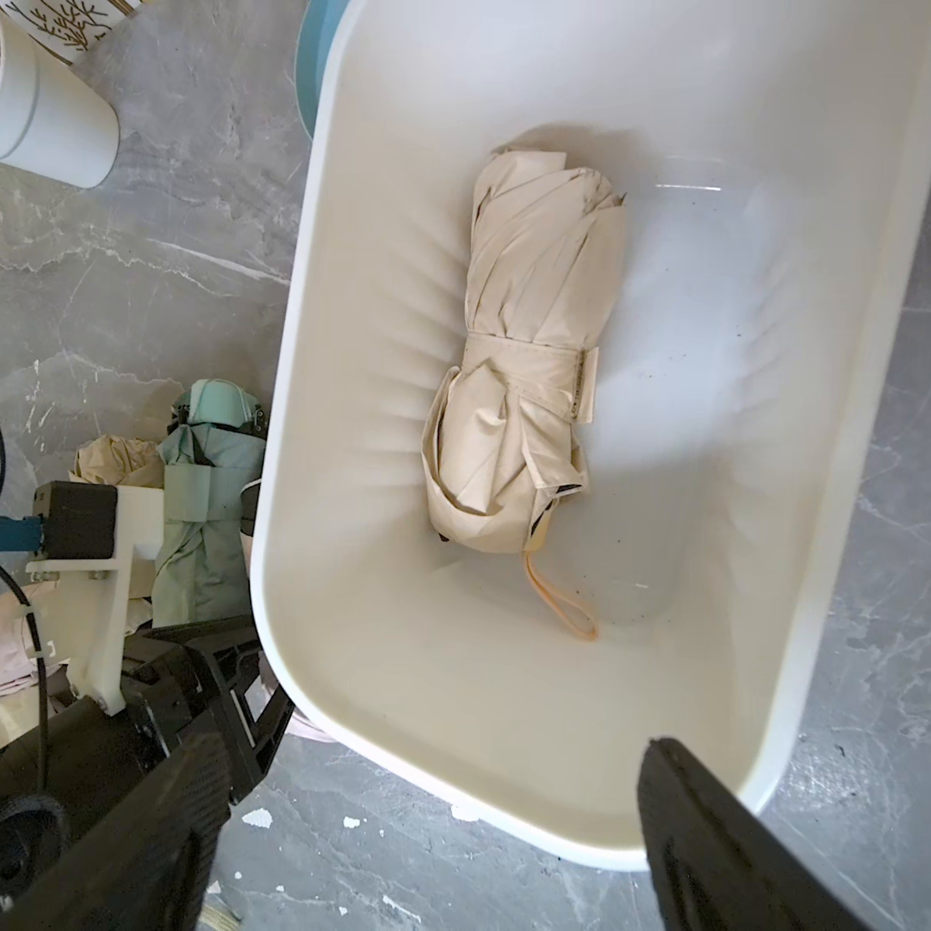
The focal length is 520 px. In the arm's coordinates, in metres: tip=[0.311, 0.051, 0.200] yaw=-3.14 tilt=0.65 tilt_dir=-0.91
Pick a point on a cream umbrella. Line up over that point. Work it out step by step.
Cream umbrella: at (532, 361)
Spot straight below the gripper: (579, 586)
Gap right in the picture ≈ -0.012 m
Gap up in the picture ≈ 0.099 m
Picture right, in the arm's axes = (cos(yaw), sin(yaw)) = (cos(-3.14), sin(-3.14)) = (-1.000, -0.002)
Picture up, in the arm's axes = (-sin(yaw), cos(yaw)) = (0.002, -1.000)
Move = gap right · picture right + gap up · picture up = -0.012 · (-1.000, -0.002) + 0.099 · (0.002, -1.000) = (0.012, -0.099) m
New position = tip + move = (0.311, 0.051) + (0.012, -0.099) = (0.323, -0.048) m
Length of the move = √(0.012² + (-0.099)²) = 0.100 m
Lined up before the move (within 0.02 m)? 0.100 ≥ 0.02, so no
